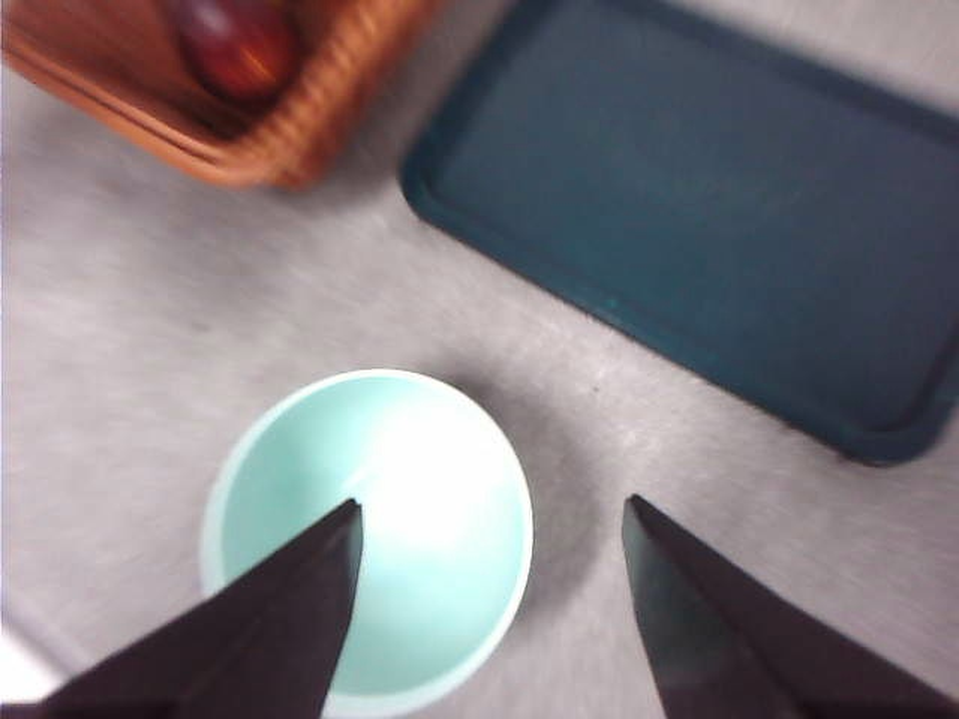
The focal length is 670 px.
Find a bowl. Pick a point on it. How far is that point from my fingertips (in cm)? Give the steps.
Where the fingertips would meet: pixel (496, 519), depth ~ 12.3 cm
Bowl: pixel (376, 523), depth ~ 29.7 cm
Forward = object depth - fingertip depth = 29.7 - 12.3 = 17.4 cm
Right of the fingertips ~ -5.1 cm
Down from the fingertips ~ 4.3 cm
Total distance = sqrt(forward**2 + right**2 + down**2) = sqrt(17.4**2 + (-5.1)**2 + 4.3**2) = 18.6 cm
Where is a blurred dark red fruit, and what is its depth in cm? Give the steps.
Position in the image: (239, 42)
Edge pixels: (188, 50), (300, 50)
Apparent span = 300 - 188 = 112 px
Physical span ~ 5.1 cm
Distance = focal length * physical span / apparent span = 670 * 5.1 / 112 = 30.5 cm
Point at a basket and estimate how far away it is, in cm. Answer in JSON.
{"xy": [285, 135], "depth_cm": 28.7}
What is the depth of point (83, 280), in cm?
35.8
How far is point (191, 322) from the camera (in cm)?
34.1
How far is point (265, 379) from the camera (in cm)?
32.6
